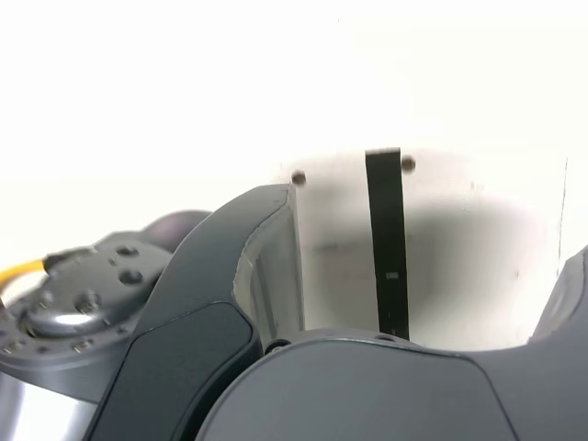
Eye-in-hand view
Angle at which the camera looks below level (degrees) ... 71°
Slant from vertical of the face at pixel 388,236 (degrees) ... 90°
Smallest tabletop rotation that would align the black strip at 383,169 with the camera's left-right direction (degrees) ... 82°
